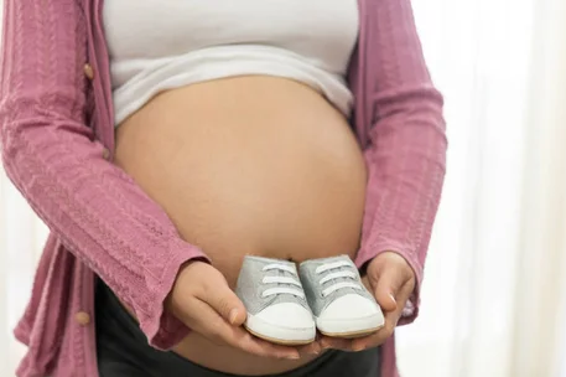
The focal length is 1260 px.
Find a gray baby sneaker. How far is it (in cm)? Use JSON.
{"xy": [275, 301], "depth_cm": 101.8}
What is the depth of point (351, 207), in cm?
121.1
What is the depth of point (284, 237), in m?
1.148
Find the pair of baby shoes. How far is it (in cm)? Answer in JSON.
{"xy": [306, 299], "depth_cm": 106.4}
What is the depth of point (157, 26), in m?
1.167
